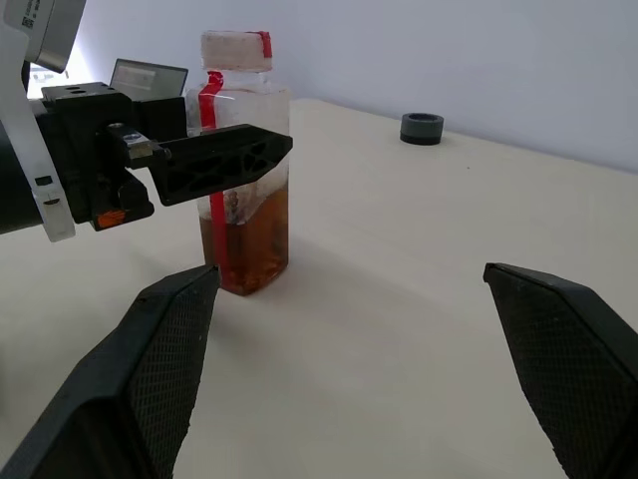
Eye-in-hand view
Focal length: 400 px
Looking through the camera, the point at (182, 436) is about 7.4 centimeters away.
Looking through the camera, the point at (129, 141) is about 14.5 centimeters away.
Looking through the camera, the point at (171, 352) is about 7.0 centimeters away.
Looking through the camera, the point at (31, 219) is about 15.7 centimeters away.
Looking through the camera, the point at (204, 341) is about 8.8 centimeters away.
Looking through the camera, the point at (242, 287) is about 26.7 centimeters away.
